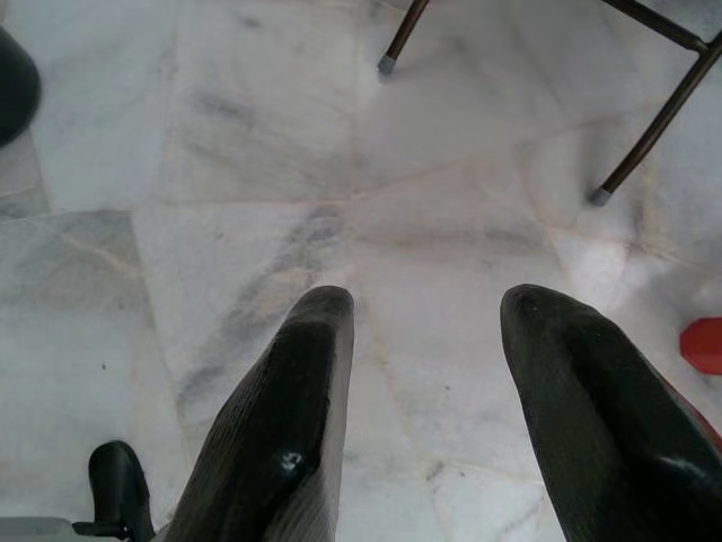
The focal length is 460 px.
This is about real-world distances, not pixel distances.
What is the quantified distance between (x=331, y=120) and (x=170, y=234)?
322 mm

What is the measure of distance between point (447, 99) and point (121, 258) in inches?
23.91

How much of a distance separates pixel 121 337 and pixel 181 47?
19.68 inches

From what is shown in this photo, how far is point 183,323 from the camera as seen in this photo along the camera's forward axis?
70.1 centimetres

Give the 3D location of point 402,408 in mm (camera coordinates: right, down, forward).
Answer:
(64, 217, 688)

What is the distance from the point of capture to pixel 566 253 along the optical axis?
0.757 metres

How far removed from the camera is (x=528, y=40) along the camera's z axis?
2.807 feet

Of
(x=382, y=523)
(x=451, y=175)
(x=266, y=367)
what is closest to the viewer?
(x=266, y=367)

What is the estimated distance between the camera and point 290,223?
2.409 feet

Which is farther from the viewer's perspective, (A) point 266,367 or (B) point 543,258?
(B) point 543,258

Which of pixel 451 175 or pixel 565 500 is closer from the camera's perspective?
pixel 565 500

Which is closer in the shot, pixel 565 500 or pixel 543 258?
pixel 565 500

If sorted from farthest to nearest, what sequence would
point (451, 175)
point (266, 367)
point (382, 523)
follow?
point (451, 175) → point (382, 523) → point (266, 367)

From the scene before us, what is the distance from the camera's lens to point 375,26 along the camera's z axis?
816mm

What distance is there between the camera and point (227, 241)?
0.726 m

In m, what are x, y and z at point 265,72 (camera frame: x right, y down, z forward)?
(-0.161, -0.328, 0.781)

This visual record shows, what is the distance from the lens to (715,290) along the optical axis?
0.764m

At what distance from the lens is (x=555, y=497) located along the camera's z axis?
75mm

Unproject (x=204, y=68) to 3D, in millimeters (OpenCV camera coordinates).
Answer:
(-266, -337, 782)

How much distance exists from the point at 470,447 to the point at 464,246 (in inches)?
12.21

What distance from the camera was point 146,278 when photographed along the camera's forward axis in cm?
71.2

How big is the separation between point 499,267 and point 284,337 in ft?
2.343

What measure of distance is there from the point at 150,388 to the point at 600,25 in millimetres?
1024
